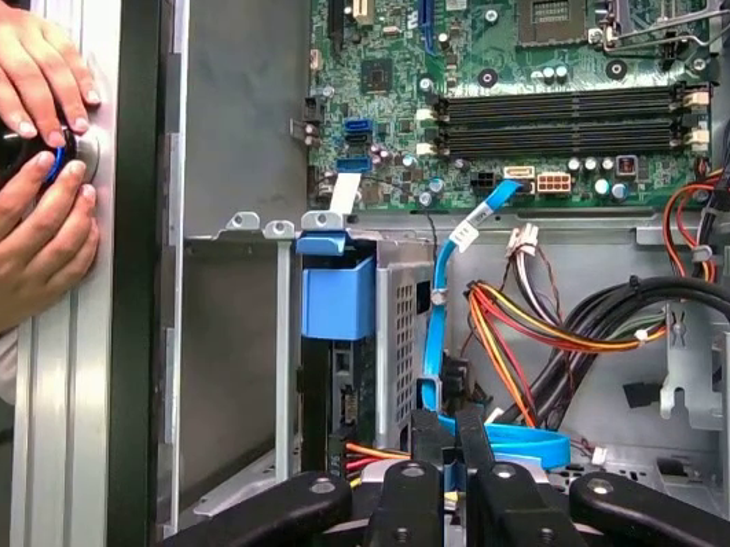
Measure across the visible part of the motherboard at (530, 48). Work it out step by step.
Real size ≈ 24.0 cm
Opposite edges: (312, 48), (708, 48)
Size in pixels = 708 − 312 = 396 px
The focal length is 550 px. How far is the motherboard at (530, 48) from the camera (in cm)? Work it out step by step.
Distance from the camera = focal length × real size / size in pixels = 550 × 24.0 / 396 = 33.3 cm
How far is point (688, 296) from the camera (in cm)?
24.4
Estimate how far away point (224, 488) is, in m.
0.237
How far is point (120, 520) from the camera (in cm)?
20.4
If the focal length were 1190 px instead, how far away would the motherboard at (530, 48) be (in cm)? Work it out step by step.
Distance from the camera = focal length × real size / size in pixels = 1190 × 24.0 / 396 = 72.1 cm
